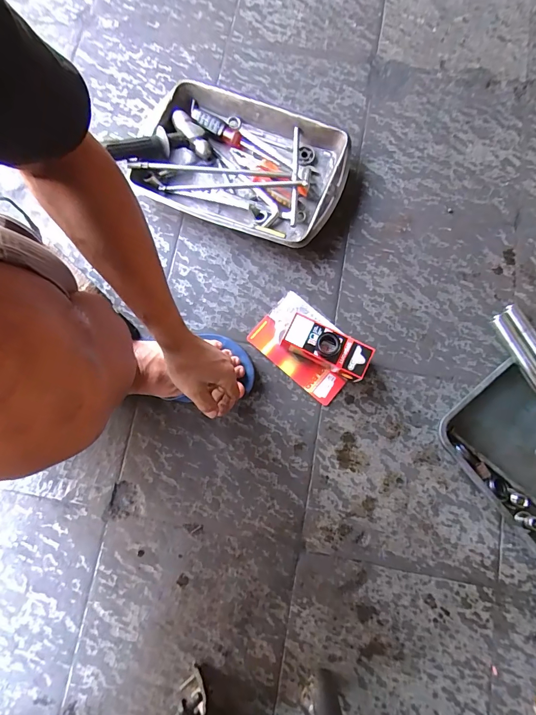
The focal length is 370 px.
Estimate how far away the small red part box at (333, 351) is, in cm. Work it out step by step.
Endpoints: (287, 328), (368, 367)
Real size ≈ 14.2 cm
Size in the image = √((368 - 287)² + (367 - 328)²) = 90 px
Depth = focal length × real size / size in the image = 370 × 14.2 / 90 = 58.4 cm
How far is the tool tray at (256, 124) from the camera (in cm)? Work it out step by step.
Endpoints: (139, 128), (341, 196)
Real size ≈ 38.1 cm
Size in the image = √((341 - 139)² + (196 - 128)²) = 213 px
Depth = focal length × real size / size in the image = 370 × 38.1 / 213 = 66.2 cm
